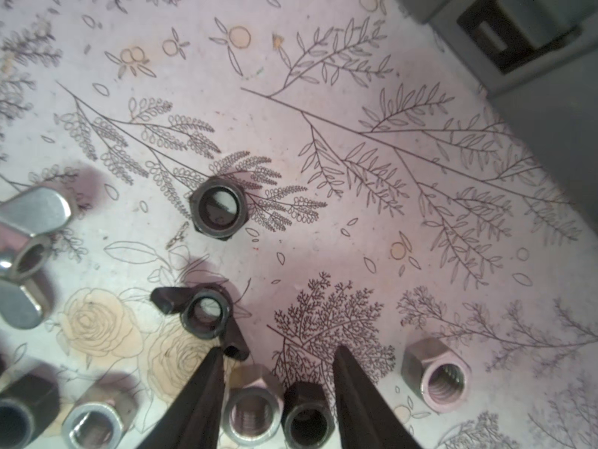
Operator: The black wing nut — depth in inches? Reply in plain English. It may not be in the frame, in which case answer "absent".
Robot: The distance between the lens and the black wing nut is 4.1 inches.
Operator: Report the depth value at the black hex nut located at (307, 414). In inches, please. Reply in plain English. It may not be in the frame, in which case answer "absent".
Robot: The camera is separated from the black hex nut located at (307, 414) by 4.3 inches.
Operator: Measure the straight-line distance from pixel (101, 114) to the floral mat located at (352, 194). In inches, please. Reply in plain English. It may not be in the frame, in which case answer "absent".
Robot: A string stretched from pixel (101, 114) to the floral mat located at (352, 194) would measure 4.2 inches.
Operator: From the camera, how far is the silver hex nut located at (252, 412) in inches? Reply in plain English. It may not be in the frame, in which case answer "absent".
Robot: The silver hex nut located at (252, 412) has a depth from the camera of 4.1 inches.
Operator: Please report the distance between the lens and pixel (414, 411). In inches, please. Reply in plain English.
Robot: The depth of pixel (414, 411) is 4.9 inches.
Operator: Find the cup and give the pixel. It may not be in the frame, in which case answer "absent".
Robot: absent
